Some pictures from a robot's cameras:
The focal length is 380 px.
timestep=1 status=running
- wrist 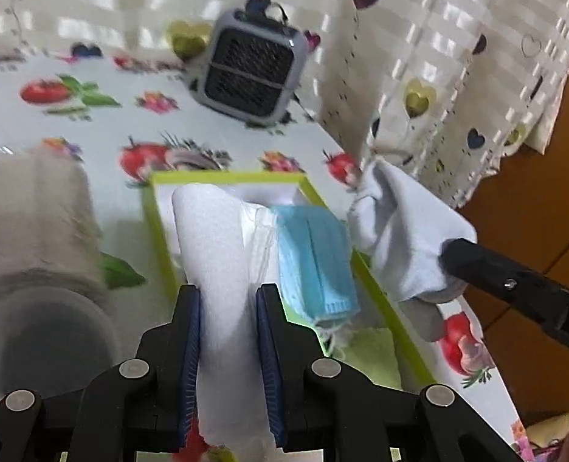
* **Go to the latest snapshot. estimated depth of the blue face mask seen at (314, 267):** 247 mm
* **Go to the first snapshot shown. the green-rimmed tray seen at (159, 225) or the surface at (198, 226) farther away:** The green-rimmed tray seen at (159, 225)
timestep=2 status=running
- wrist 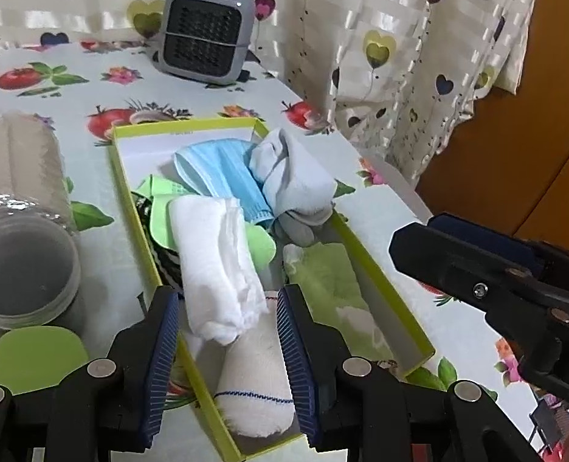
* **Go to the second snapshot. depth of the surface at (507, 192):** 861 mm
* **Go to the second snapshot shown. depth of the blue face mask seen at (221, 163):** 286 mm
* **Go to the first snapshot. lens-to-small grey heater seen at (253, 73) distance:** 413 mm
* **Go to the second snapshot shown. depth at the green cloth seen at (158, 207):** 238 mm
